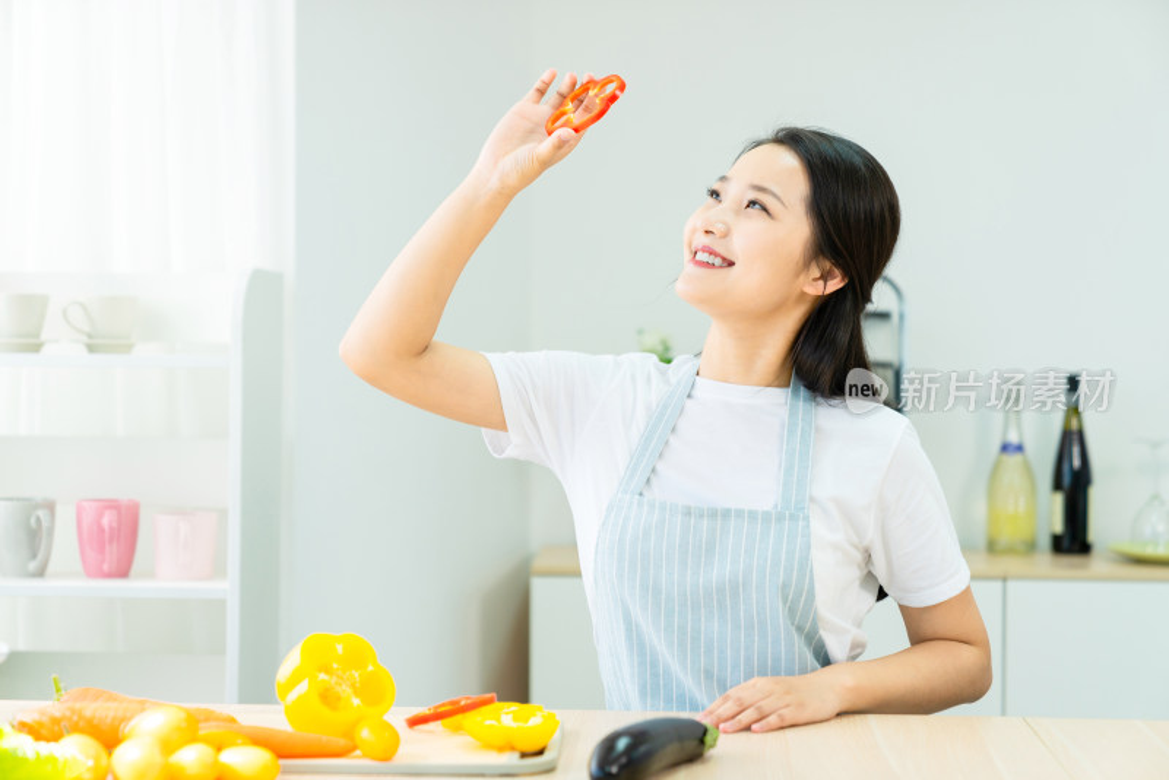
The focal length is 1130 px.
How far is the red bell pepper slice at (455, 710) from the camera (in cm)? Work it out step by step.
Opposite edges: (405, 723), (495, 694)
Physical span ≈ 8.5 cm
Span in pixels = √((495 − 405)² + (723 − 694)²) = 95 px
Depth = focal length × physical span ÷ span in pixels = 1130 × 8.5 ÷ 95 = 101.1 cm
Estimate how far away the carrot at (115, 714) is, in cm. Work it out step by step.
Opposite edges: (46, 705), (236, 722)
Physical span ≈ 15.6 cm
Span in pixels = √((236 − 46)² + (722 − 705)²) = 191 px
Depth = focal length × physical span ÷ span in pixels = 1130 × 15.6 ÷ 191 = 92.3 cm
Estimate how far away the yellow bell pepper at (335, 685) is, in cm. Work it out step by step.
Opposite edges: (275, 685), (395, 685)
Physical span ≈ 10.5 cm
Span in pixels = 395 − 275 = 120 px
Depth = focal length × physical span ÷ span in pixels = 1130 × 10.5 ÷ 120 = 98.9 cm
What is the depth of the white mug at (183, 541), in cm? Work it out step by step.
Opposite edges: (187, 510), (187, 581)
Physical span ≈ 12.3 cm
Span in pixels = 581 − 510 = 71 px
Depth = focal length × physical span ÷ span in pixels = 1130 × 12.3 ÷ 71 = 195.8 cm
